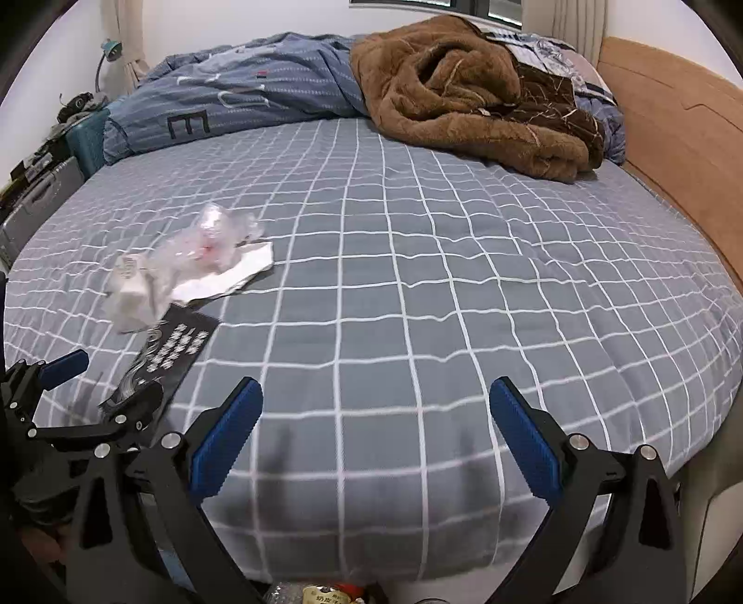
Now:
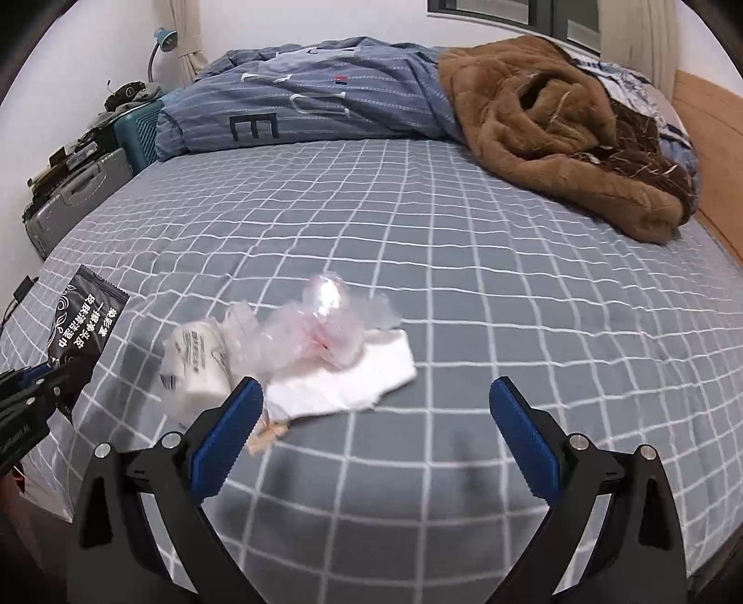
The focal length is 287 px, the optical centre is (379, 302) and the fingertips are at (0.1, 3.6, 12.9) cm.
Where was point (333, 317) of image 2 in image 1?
[215, 228]
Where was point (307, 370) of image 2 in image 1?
[202, 273]
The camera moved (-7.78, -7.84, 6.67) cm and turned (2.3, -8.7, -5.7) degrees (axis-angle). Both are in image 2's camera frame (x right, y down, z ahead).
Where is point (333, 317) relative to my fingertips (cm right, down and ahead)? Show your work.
In image 1: (215, 228)
Lens distortion: too large to triangulate
Depth by eye: about 17.5 cm
Right of the camera = (x - centre x) * depth / focal length = (333 - 379) * 17.5 / 287 = -2.8 cm
Down from the camera = (y - centre y) * depth / focal length = (317 - 302) * 17.5 / 287 = 0.9 cm
Offset = (right, down, depth) - fingertips = (-2.8, 0.9, 17.5) - (0.1, 3.6, 12.9) = (-2.9, -2.7, 4.6) cm
Between the fingers? no
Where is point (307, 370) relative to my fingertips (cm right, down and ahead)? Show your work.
In image 1: (202, 273)
Lens distortion: too large to triangulate
Depth by eye: about 18.5 cm
Right of the camera: about -4.8 cm
Down from the camera: about 4.6 cm
Offset = (right, down, depth) - fingertips = (-4.8, 4.6, 18.5) - (0.1, 3.6, 12.9) = (-4.9, 1.0, 5.6) cm
Between the fingers? no
